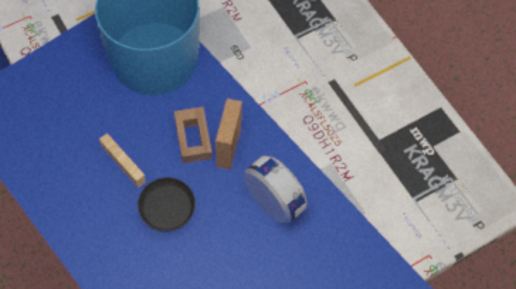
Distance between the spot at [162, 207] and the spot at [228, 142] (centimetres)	12.7 centimetres
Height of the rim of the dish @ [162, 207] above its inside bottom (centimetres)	1.1 centimetres
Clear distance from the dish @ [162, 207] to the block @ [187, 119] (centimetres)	2.9 centimetres
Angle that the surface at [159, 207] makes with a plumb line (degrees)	90 degrees
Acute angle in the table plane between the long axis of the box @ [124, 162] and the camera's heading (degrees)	47 degrees
